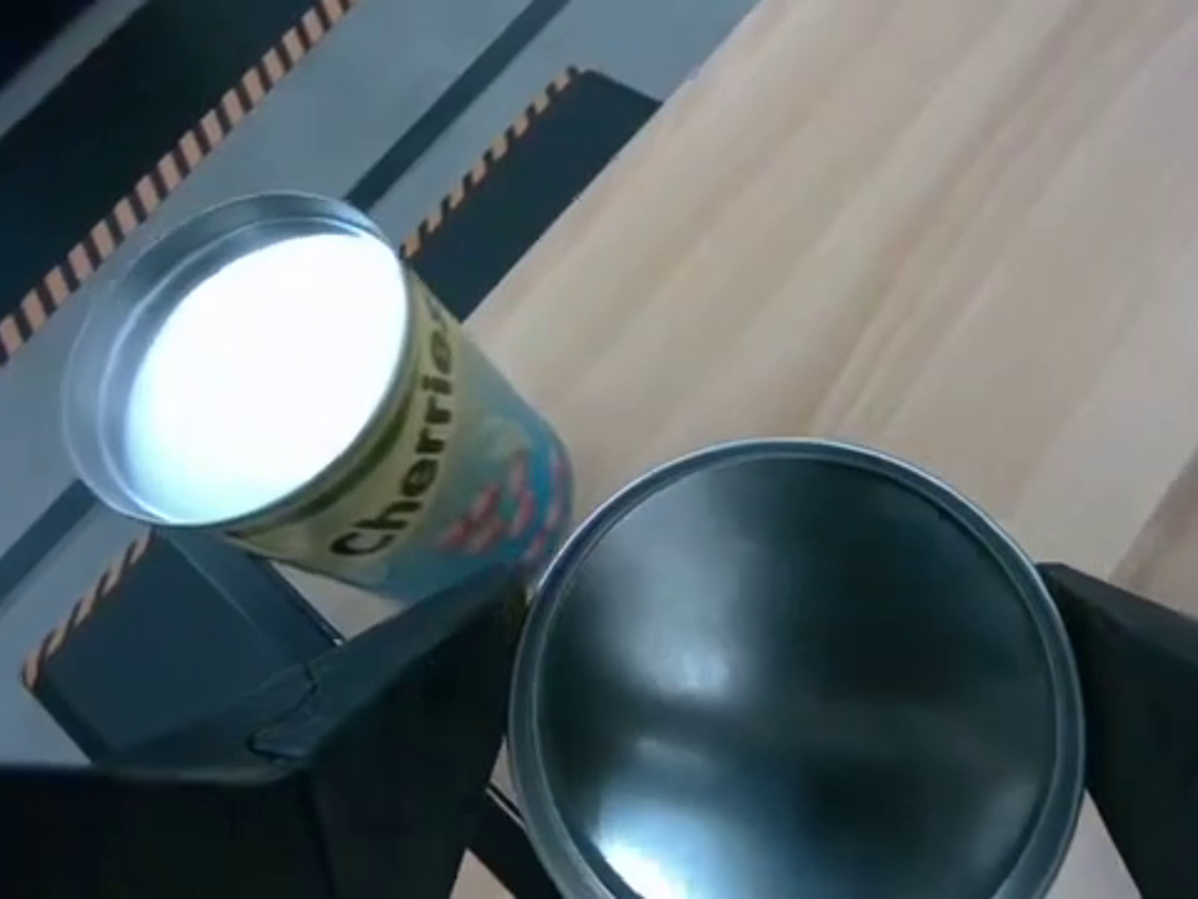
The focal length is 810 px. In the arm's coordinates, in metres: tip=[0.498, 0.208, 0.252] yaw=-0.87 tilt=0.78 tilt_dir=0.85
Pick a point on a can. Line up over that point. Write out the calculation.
Can: pixel (792, 673)
Spot straight below the gripper: (780, 598)
Error right in the image ~ 0.002 m
Error up in the image ~ -0.012 m
Image right, in the arm's axes = (cos(yaw), sin(yaw)) = (cos(-0.87), sin(-0.87)) = (0.645, -0.764)
Image up, in the arm's axes = (-sin(yaw), cos(yaw)) = (0.764, 0.645)
Move = error right * image right + error up * image up = 0.002 * (0.645, -0.764) + (-0.012) * (0.764, 0.645) = (-0.008, -0.009) m
Target = tip + move = (0.498, 0.208) + (-0.008, -0.009) = (0.490, 0.199) m
Distance to move = sqrt((-0.008)**2 + (-0.009)**2) = 0.012 m
Lined up before the move (within 0.02 m)? 0.012 < 0.02, so yes
